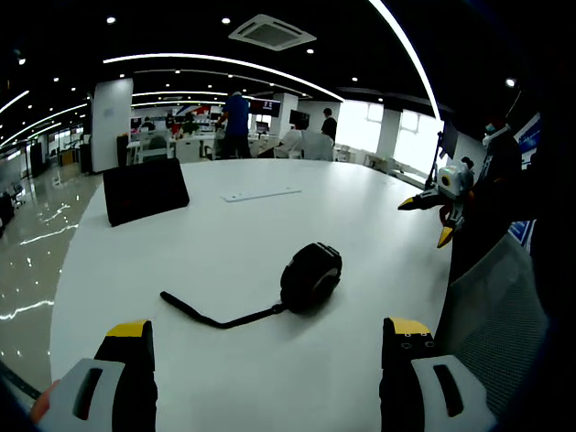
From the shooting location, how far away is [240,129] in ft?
9.068

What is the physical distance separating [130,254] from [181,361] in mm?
231

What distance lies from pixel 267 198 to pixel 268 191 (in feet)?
0.188

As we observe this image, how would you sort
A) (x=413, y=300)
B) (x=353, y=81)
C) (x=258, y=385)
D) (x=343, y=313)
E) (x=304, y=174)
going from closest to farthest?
(x=258, y=385), (x=343, y=313), (x=413, y=300), (x=304, y=174), (x=353, y=81)

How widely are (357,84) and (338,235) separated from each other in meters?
5.956

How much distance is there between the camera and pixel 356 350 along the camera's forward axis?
19.5cm

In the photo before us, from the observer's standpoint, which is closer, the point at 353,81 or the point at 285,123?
the point at 353,81

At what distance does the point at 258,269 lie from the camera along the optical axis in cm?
31.1

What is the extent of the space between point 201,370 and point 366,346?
0.207m

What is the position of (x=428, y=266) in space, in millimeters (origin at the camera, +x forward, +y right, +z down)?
(395, 363, 123)

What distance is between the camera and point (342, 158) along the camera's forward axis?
19.041ft

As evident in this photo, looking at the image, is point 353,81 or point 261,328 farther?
point 353,81

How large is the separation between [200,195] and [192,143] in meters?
2.787

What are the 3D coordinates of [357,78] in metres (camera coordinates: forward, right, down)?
(4.092, 1.933, -3.775)

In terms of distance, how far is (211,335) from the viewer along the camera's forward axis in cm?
18.7

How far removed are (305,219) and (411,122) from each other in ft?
19.843

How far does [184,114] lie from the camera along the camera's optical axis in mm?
5030

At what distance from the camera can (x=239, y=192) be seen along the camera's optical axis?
620 mm

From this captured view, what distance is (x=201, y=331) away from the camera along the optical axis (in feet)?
0.613

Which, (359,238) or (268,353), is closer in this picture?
(268,353)

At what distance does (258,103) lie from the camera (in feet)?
11.848

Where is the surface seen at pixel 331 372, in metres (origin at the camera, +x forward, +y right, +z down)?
(0.166, 0.054, 0.177)

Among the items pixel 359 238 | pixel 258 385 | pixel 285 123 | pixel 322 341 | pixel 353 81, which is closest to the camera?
pixel 258 385
